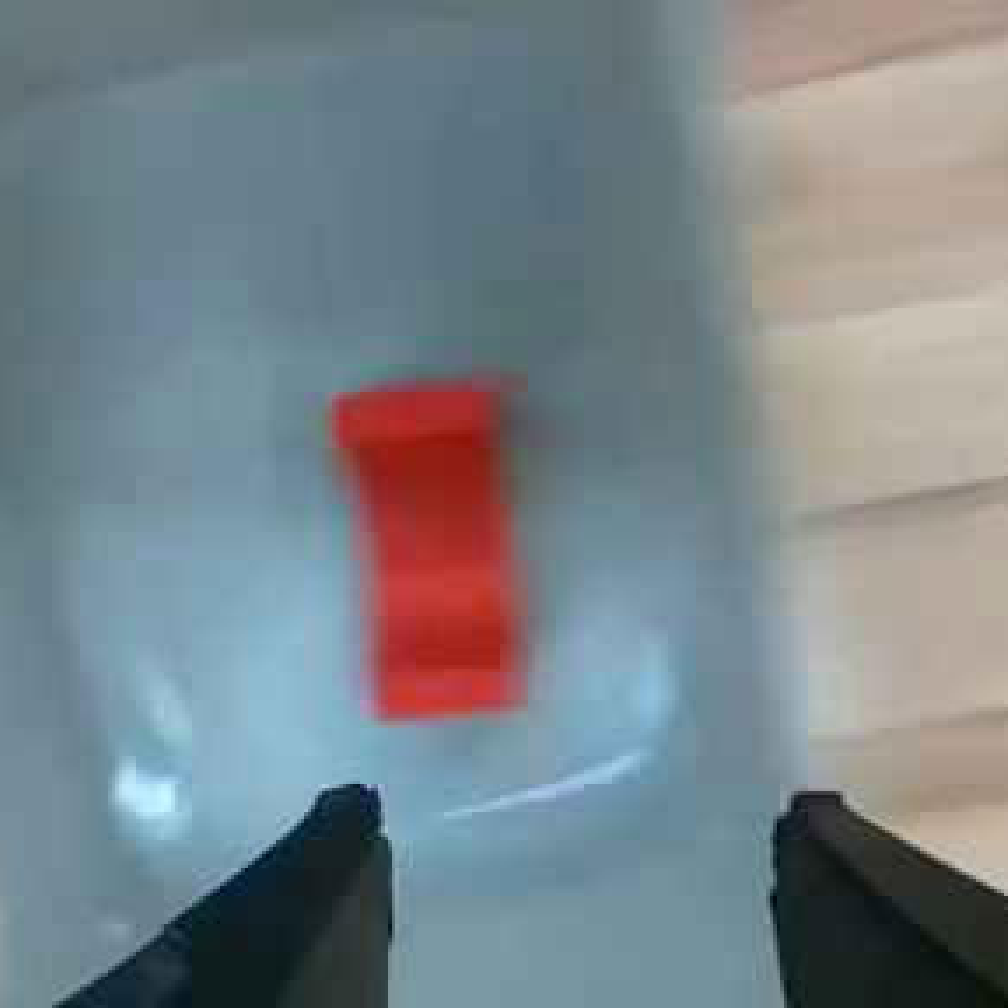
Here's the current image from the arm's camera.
The estimate for the length of the red block at (x=435, y=554) is 63 mm.
The breadth of the red block at (x=435, y=554) is about 29 mm.
From the viewpoint of this photo, the red block at (x=435, y=554) is 220 mm away.
